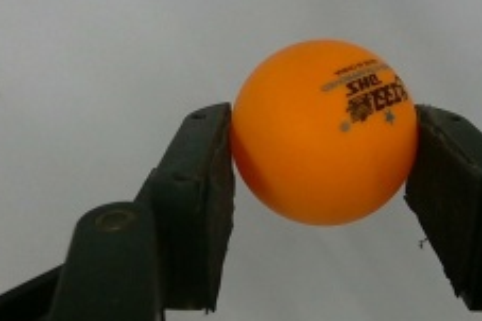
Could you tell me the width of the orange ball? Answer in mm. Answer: About 33 millimeters.
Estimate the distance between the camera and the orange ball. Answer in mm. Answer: About 73 millimeters.
